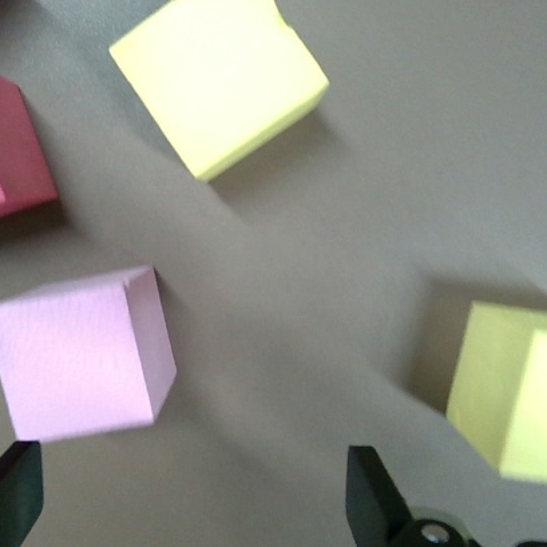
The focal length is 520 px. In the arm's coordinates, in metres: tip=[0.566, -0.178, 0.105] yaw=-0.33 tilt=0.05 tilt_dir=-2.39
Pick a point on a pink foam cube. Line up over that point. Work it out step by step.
Pink foam cube: at (76, 351)
Spot straight below the gripper: (213, 364)
Offset right in the picture: about -0.051 m
Offset up in the picture: about 0.027 m
Picture right, in the arm's axes = (cos(yaw), sin(yaw)) = (cos(-0.33), sin(-0.33)) = (0.946, -0.324)
Picture up, in the arm's axes = (-sin(yaw), cos(yaw)) = (0.324, 0.946)
Move = offset right * picture right + offset up * picture up = -0.051 * (0.946, -0.324) + 0.027 * (0.324, 0.946) = (-0.039, 0.042) m
Target = tip + move = (0.566, -0.178) + (-0.039, 0.042) = (0.527, -0.136) m
Distance to move = sqrt((-0.039)^2 + 0.042^2) = 0.057 m
Already lined up (within 0.02 m)? 0.057 >= 0.02, so no
